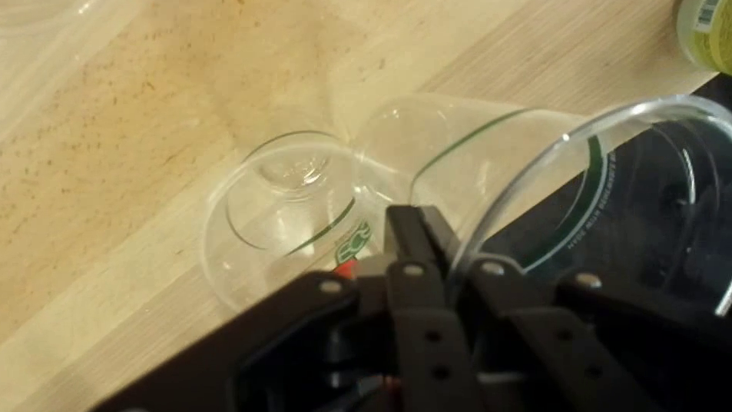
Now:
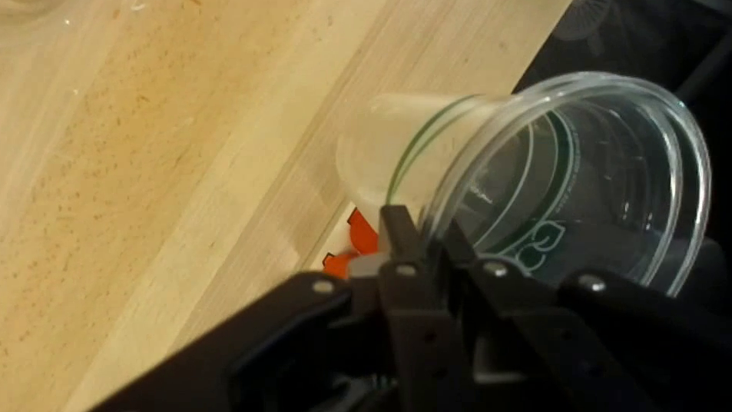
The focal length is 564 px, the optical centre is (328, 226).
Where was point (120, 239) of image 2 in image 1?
[82, 219]
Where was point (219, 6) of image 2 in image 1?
[263, 12]
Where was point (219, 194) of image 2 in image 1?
[202, 205]
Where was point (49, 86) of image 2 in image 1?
[49, 41]
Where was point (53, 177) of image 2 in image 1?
[27, 137]
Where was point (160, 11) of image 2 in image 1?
out of view
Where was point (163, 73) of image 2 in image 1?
[179, 65]
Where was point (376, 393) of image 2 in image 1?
on the gripper
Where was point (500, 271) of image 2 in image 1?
on the gripper
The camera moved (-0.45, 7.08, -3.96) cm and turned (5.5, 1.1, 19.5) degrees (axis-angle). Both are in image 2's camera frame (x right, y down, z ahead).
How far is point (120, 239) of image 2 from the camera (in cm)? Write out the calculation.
Same point in image 1: (82, 219)
Lens distortion: small
Without the rotation = (82, 219) rotated by (-5.5, -1.1, -19.5) degrees = (88, 359)
Parallax in y = 359 - 239 = 120 px
Pixels from centre = 359 - 226 = 133 px
Depth = (focal length * move down - pixels from centre * move ahead) / parallax = (564 * 7.08 - 133 * (-3.96)) / 120 = (3993.12 - (-526.68)) / 120 = 4519.8 / 120 = 37.7 cm
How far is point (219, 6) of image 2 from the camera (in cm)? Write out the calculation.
Same point in image 1: (263, 12)
Lens distortion: small
Without the rotation = (263, 12) rotated by (-5.5, -1.1, -19.5) degrees = (197, 105)
Parallax in y = 105 - 6 = 99 px
Pixels from centre = 105 - 226 = -121 px
Depth = (focal length * move down - pixels from centre * move ahead) / parallax = (564 * 7.08 - (-121) * (-3.96)) / 99 = (3993.12 - 479.16) / 99 = 3513.96 / 99 = 35.5 cm
